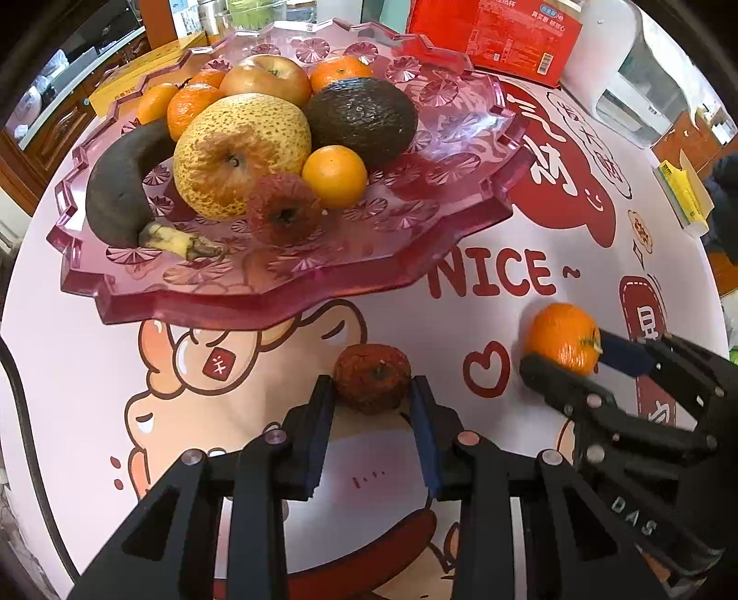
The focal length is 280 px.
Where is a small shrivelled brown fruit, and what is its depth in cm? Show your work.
Position in the image: (370, 374)
Endpoints: (334, 371), (408, 386)
Apparent span = √((408 - 334)² + (386 - 371)²) = 76 px
True span ≈ 3.1 cm
Depth = focal length × true span / apparent span = 280 × 3.1 / 76 = 11.4 cm
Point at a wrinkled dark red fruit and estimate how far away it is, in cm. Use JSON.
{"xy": [282, 211], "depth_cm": 10.0}
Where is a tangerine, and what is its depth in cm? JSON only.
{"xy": [565, 334], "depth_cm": 11.2}
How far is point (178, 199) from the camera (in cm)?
13.4
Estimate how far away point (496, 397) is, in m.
0.14
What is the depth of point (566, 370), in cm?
10.3
